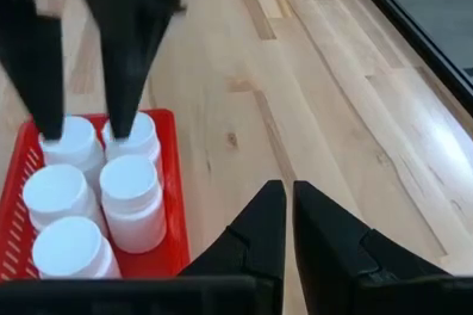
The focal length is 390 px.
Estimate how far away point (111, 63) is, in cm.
18.9
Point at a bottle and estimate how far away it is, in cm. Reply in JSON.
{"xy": [131, 189], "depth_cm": 24.2}
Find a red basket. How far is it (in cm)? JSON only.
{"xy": [8, 264], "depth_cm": 23.6}
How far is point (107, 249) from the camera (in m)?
0.235
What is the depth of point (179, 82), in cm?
42.8
